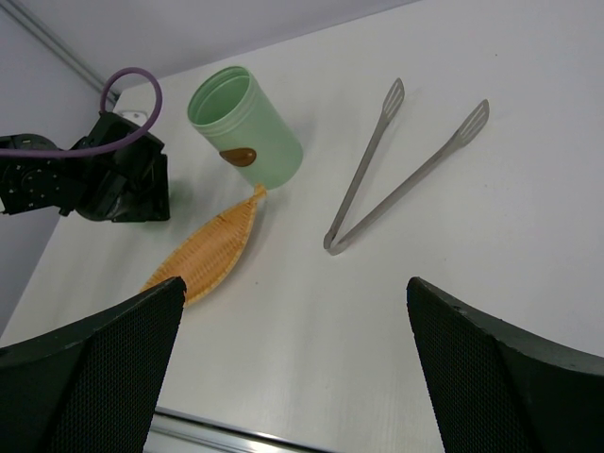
farther from camera: the spot at pixel (226,418) or the spot at pixel (435,75)? Tell me briefly. The spot at pixel (435,75), it's more distant.
Find the real distance, not the image one, between the spot at pixel (226,418) and the spot at pixel (20,348). Tell me briefly. 0.425 m or so.
I'd like the distance from the camera to the spot at pixel (496,202). Tell me briefly. I'd estimate 0.427 m.
The spot at pixel (496,202) from the spot at pixel (406,192), distance? Tell me briefly. About 0.107 m.
I need the actual distance from the spot at pixel (443,225) to the spot at pixel (566,48), not the on-screen one. Tell me briefly. Around 0.294 m.
Figure out whether the spot at pixel (406,192) or the spot at pixel (20,348) is nearer the camera. Tell me briefly. The spot at pixel (20,348) is closer.
How far back from the lens is the spot at pixel (443,225)? Tell me briefly. 0.442 m, roughly.
Please report the distance between the lens and the spot at pixel (566,48). Tell me briefly. 0.478 m, roughly.
